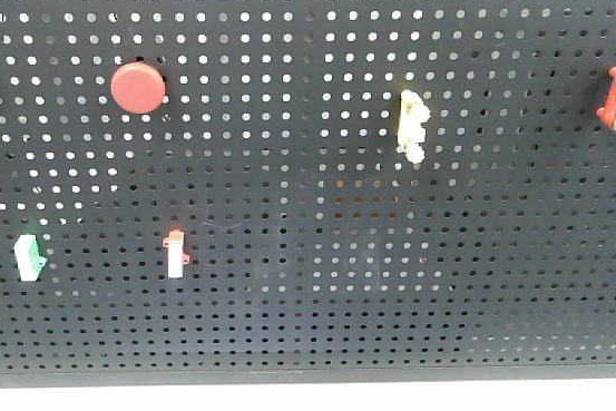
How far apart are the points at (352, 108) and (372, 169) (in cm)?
5.8
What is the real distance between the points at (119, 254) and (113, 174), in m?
0.08
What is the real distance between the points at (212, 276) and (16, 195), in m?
0.18
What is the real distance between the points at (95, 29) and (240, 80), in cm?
11.2
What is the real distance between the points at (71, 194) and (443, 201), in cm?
31.8
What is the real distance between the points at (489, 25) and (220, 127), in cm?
21.9
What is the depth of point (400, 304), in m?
0.52
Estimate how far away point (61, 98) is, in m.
0.42
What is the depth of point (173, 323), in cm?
52.8
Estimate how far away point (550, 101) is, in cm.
43.6
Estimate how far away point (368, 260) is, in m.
0.50
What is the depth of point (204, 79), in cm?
41.9
